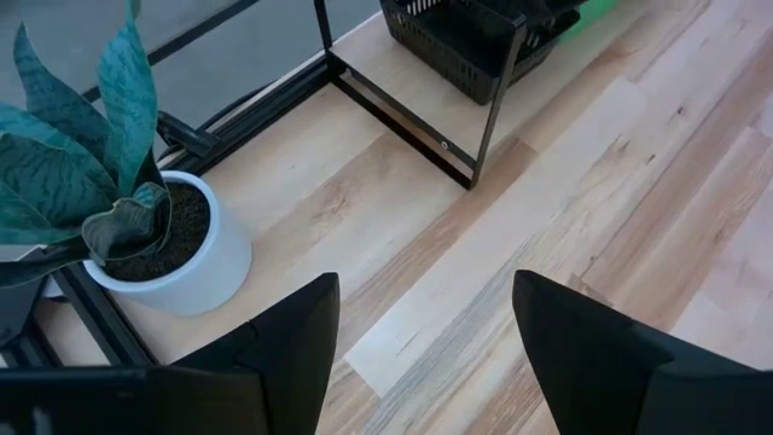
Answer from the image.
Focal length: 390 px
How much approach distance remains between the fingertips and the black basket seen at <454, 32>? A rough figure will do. 14 in
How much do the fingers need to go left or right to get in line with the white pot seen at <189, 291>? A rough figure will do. 6 in left
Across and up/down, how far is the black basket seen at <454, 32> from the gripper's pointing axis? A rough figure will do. 2 in right, 4 in up
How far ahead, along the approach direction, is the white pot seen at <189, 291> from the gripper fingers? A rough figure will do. 6 in
